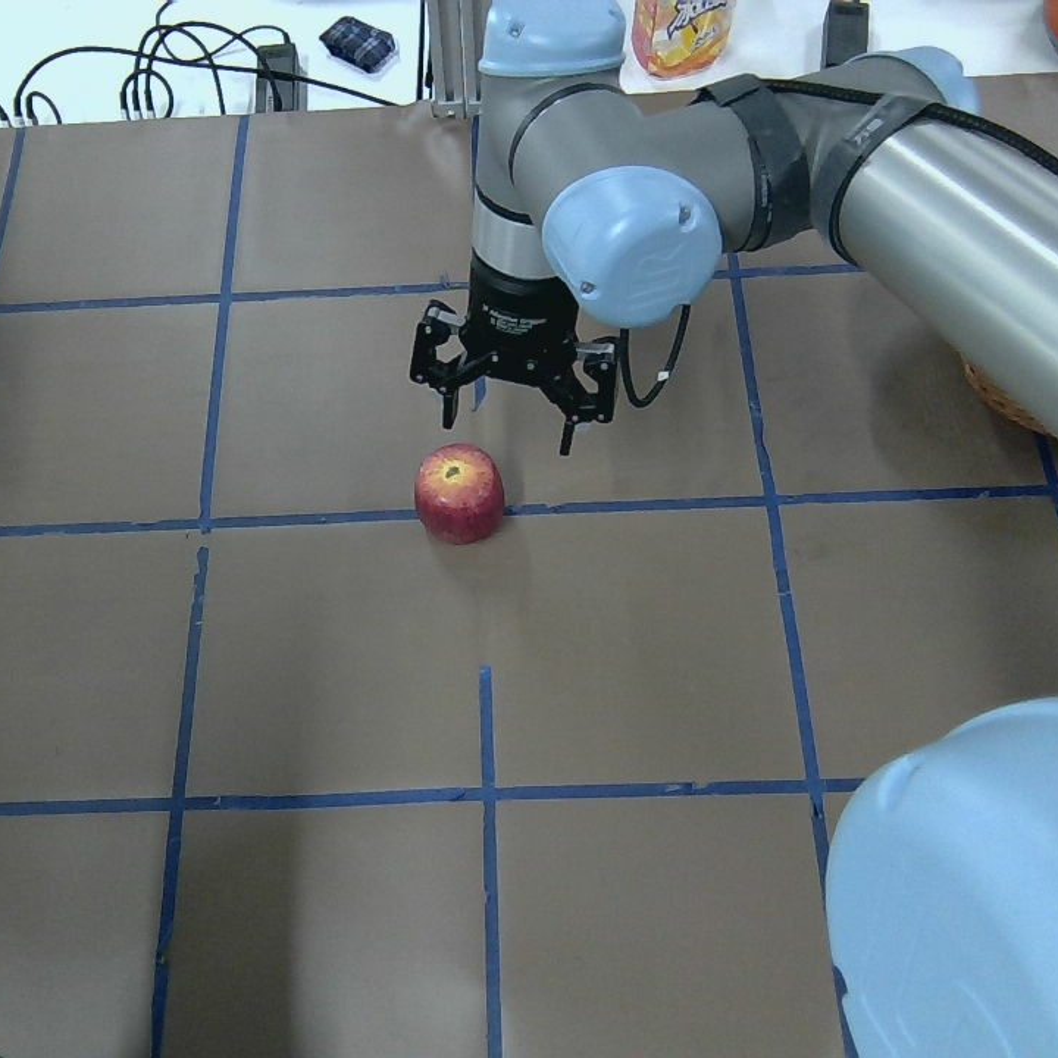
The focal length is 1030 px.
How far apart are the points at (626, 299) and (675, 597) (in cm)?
39.6
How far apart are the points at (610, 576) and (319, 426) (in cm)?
29.5
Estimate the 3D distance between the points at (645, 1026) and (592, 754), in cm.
19.1
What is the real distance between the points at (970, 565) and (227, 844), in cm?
63.3
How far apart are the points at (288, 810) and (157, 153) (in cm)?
70.5
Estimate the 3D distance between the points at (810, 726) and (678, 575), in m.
0.157
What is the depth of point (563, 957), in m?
0.735
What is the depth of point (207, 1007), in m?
0.737
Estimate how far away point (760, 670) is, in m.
0.813
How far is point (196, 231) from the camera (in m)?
1.035
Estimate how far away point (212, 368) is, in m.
0.958
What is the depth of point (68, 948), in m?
0.756
